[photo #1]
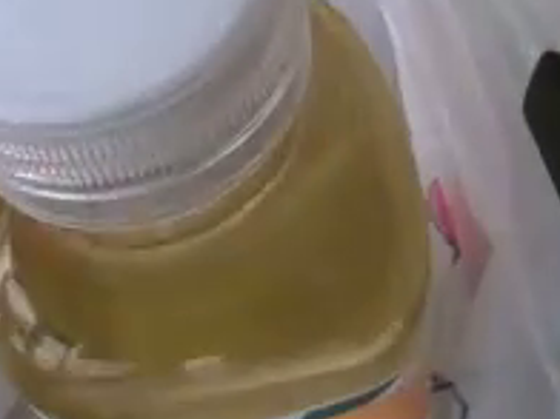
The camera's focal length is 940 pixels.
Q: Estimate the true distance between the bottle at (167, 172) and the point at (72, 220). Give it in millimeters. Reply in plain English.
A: The 3D distance between the bottle at (167, 172) and the point at (72, 220) comes to 13 millimeters.
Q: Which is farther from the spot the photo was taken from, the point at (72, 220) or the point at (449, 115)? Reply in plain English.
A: Of the point at (72, 220) and the point at (449, 115), the one with the larger depth is the point at (449, 115).
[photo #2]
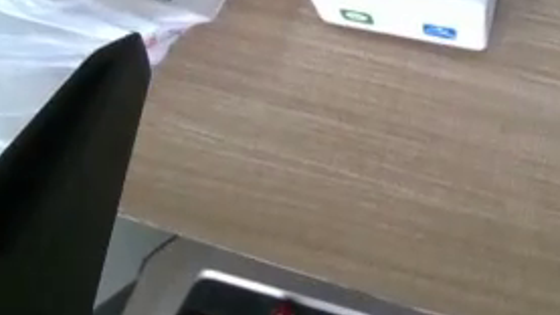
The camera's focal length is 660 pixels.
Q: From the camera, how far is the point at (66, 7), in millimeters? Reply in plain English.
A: The camera sees the point at (66, 7) at a depth of 331 millimeters.
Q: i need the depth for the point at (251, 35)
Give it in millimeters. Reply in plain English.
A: Measured from the camera, the point at (251, 35) is 392 millimeters away.
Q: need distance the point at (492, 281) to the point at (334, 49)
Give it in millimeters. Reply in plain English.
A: The vector from the point at (492, 281) to the point at (334, 49) has a length of 154 millimeters.
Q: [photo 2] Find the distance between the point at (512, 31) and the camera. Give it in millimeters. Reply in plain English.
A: The range from the camera to the point at (512, 31) is 348 millimeters.
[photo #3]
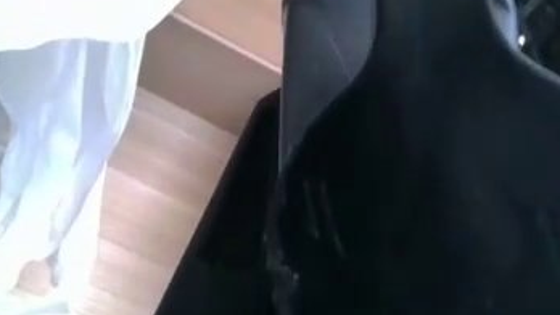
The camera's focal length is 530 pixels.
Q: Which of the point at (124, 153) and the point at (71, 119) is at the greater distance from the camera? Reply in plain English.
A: In terms of distance to the camera, between the point at (124, 153) and the point at (71, 119) the larger belongs to the point at (124, 153).
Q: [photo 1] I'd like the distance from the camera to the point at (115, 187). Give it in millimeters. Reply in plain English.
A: The point at (115, 187) is at a depth of 88 millimeters.
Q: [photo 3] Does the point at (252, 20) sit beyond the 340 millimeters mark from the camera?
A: yep
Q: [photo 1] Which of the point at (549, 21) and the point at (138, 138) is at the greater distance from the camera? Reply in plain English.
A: For the point at (549, 21) versus the point at (138, 138), the deeper object is the point at (549, 21).
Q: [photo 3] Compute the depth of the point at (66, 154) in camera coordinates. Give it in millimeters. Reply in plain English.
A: The distance from the camera to the point at (66, 154) is 482 millimeters.
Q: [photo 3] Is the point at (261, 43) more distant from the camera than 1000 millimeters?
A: nope
